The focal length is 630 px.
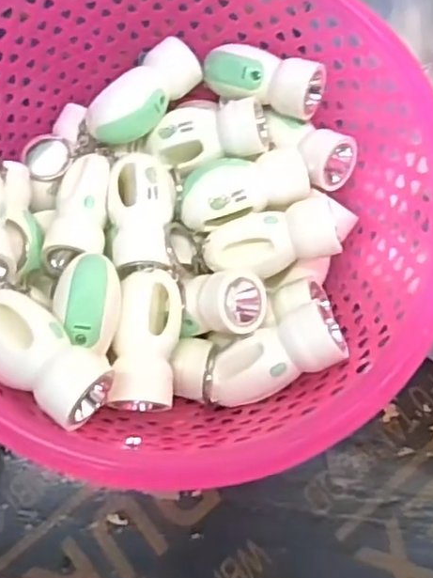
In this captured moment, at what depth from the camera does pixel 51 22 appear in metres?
0.321

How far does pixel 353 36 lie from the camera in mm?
314

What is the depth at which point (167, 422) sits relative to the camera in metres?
0.299

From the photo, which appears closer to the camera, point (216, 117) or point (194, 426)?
point (194, 426)

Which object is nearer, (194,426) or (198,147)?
(194,426)

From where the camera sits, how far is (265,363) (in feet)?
0.953

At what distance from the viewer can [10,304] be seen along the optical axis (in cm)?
25.6

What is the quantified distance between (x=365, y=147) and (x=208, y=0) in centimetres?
11.6

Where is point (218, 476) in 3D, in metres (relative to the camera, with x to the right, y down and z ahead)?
(0.000, 0.072, 0.253)

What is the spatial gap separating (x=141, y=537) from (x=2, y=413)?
4.75 inches

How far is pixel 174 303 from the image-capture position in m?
0.304

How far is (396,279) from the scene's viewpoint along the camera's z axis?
305 millimetres

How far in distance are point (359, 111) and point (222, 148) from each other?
7.5cm

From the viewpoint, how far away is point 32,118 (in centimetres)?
35.1

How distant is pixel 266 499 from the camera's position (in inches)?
13.37

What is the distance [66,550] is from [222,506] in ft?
0.267

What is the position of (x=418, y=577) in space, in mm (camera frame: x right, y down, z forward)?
(101, 144, 339)

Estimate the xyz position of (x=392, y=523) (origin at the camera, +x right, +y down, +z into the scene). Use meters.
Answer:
(0.090, 0.121, 0.345)

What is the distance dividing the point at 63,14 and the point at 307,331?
0.206 metres

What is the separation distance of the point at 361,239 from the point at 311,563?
0.168 meters
